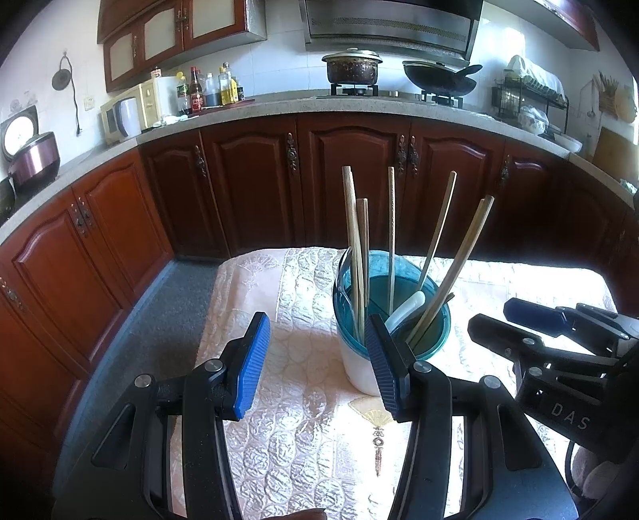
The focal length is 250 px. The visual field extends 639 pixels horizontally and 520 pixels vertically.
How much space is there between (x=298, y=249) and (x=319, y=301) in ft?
0.31

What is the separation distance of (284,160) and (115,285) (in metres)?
0.85

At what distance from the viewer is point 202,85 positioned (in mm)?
902

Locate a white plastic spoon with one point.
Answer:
(405, 314)

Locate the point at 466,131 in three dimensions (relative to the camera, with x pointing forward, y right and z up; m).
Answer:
(0.621, 0.496, 0.429)

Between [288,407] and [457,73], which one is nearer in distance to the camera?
[288,407]

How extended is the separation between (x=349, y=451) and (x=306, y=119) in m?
0.85

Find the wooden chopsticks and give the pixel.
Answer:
(391, 224)

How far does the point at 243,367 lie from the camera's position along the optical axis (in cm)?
8.0

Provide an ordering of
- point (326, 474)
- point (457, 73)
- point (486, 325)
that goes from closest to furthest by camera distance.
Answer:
point (486, 325) → point (326, 474) → point (457, 73)

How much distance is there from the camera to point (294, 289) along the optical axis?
34.4 centimetres

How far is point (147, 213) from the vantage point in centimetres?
94.4

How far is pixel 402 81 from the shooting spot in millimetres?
922

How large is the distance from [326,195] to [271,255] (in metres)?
0.57

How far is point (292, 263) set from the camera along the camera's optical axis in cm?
36.8

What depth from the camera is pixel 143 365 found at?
2.501ft

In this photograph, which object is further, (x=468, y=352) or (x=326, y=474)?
(x=468, y=352)

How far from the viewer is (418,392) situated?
7.1 cm

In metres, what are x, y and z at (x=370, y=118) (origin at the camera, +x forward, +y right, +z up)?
(0.686, 0.175, 0.460)
